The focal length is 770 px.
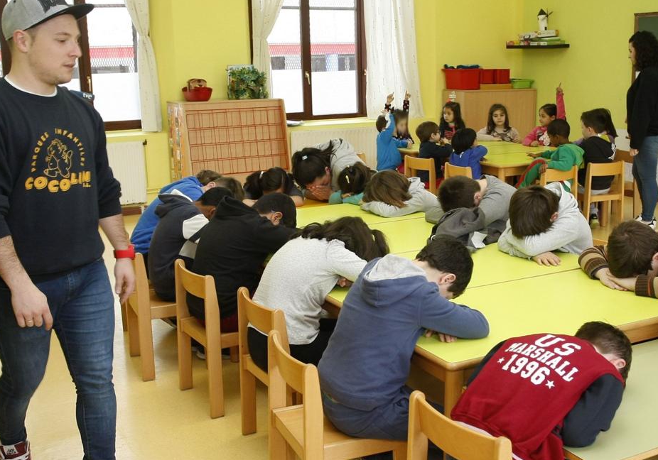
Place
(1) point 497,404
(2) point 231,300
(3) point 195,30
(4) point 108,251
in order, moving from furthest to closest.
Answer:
(3) point 195,30 > (4) point 108,251 > (2) point 231,300 > (1) point 497,404

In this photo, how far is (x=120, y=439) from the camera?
3.05 meters

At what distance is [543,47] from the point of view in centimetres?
850

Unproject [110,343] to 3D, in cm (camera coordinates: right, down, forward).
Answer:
(-67, 35, 239)

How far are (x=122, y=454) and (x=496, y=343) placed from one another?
153 centimetres

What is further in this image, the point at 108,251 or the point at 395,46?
the point at 395,46

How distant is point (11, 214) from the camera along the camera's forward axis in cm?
212

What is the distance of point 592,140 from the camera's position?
249 inches

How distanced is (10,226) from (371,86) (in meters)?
6.92

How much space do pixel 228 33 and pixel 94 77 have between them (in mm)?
1362

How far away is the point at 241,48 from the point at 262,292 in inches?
206

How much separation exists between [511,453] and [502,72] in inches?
292

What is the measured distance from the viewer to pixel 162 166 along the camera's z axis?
25.0 feet

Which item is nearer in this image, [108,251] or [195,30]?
[108,251]

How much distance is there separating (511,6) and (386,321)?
7.58 m

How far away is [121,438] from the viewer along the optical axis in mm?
3068

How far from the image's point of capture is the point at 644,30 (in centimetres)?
730

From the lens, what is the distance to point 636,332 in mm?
2480

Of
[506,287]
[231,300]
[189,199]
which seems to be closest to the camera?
[506,287]

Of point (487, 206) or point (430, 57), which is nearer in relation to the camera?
point (487, 206)

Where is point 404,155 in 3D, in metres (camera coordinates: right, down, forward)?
(0.67, -0.66, 6.81)

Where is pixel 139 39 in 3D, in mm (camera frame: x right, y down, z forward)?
(-1800, -1814, 7462)

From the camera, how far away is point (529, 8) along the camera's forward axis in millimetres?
8757
